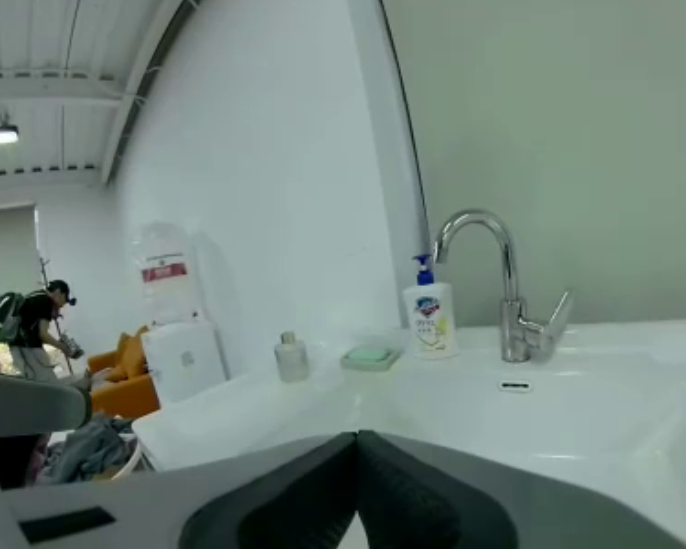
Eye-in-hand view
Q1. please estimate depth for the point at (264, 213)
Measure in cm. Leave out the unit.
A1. 91.4

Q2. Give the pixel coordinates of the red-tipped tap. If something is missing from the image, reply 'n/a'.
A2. n/a

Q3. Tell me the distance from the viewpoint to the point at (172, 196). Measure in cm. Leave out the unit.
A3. 149.2

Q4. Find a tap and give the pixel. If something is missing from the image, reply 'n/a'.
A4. (511, 326)

